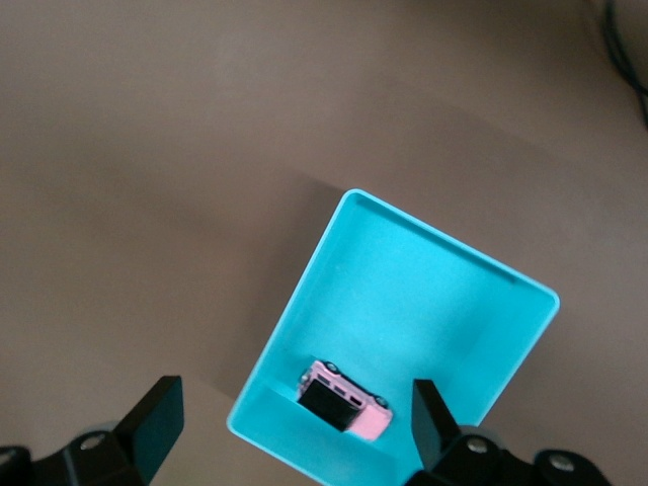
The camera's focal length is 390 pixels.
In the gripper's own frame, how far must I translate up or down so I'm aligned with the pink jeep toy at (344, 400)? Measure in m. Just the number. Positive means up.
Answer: -0.171
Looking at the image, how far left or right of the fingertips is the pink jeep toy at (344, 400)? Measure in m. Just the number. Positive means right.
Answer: 0.037
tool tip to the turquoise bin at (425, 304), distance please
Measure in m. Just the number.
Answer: 0.365
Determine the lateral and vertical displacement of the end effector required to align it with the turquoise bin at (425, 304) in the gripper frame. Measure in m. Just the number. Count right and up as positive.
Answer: (0.141, -0.055)
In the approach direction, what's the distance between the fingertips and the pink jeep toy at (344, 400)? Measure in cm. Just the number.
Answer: 30.6
